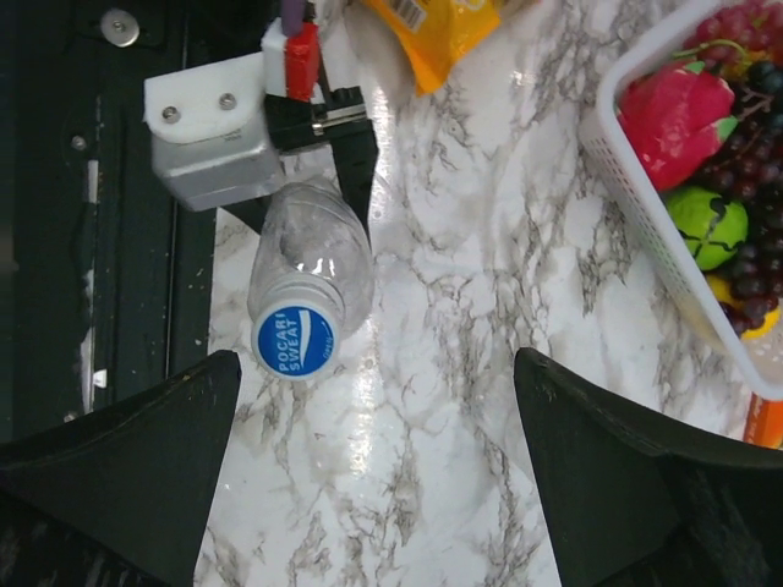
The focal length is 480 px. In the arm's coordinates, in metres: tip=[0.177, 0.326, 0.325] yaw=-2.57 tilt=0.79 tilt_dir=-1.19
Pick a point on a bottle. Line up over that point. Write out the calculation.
Bottle: pixel (311, 280)
Where the gripper would land: (356, 331)
Offset right in the image: about -0.018 m
Offset up in the image: about 0.024 m
Image right, in the arm's axes = (cos(yaw), sin(yaw)) = (cos(-2.57), sin(-2.57)) = (-0.841, -0.541)
Image up, in the arm's axes = (-sin(yaw), cos(yaw)) = (0.541, -0.841)
Move = offset right * image right + offset up * image up = -0.018 * (-0.841, -0.541) + 0.024 * (0.541, -0.841) = (0.028, -0.010) m
Goal = tip + move = (0.177, 0.326) + (0.028, -0.010) = (0.205, 0.316) m
Length of the move = sqrt(0.028^2 + (-0.010)^2) = 0.030 m
Lined up before the move (within 0.02 m)? 0.030 >= 0.02, so no
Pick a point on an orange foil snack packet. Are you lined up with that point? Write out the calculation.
Orange foil snack packet: pixel (436, 31)
Where the gripper would land: (356, 331)
Offset right in the image: about 0.087 m
Offset up in the image: about 0.204 m
Image right, in the arm's axes = (cos(yaw), sin(yaw)) = (cos(-2.57), sin(-2.57)) = (-0.841, -0.541)
Image up, in the arm's axes = (-sin(yaw), cos(yaw)) = (0.541, -0.841)
Move = offset right * image right + offset up * image up = 0.087 * (-0.841, -0.541) + 0.204 * (0.541, -0.841) = (0.037, -0.219) m
Goal = tip + move = (0.177, 0.326) + (0.037, -0.219) = (0.214, 0.107) m
Length of the move = sqrt(0.037^2 + (-0.219)^2) = 0.222 m
Lined up (within 0.02 m)? 0.222 >= 0.02, so no
